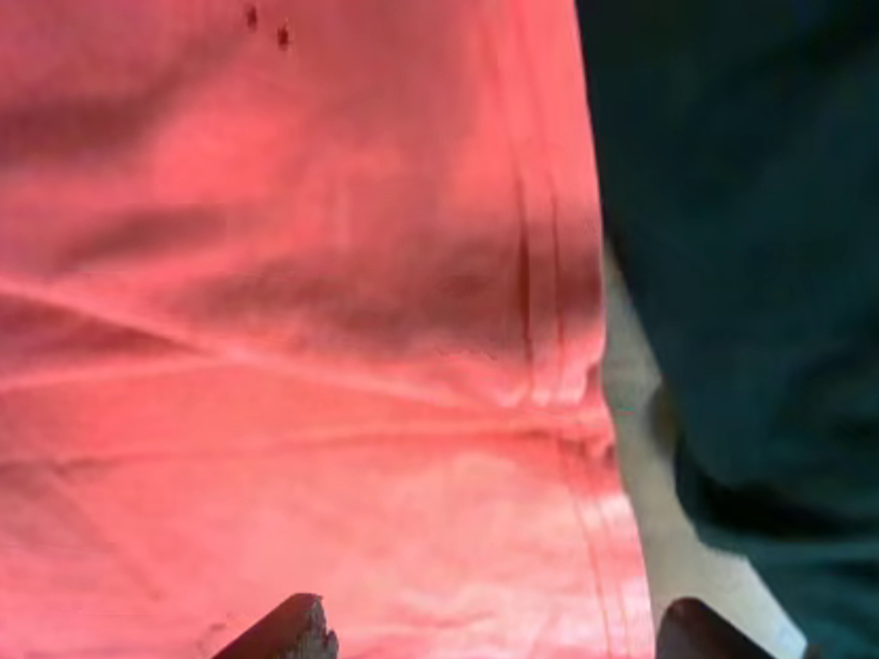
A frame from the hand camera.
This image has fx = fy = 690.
1. Should the gripper move down or up in the image to line up with the fabric @ (212, 221)?
Up
2. In which direction, left or right, would the fabric @ (212, 221) need to slide to be horizontally centred in this wrist-camera image?
Right
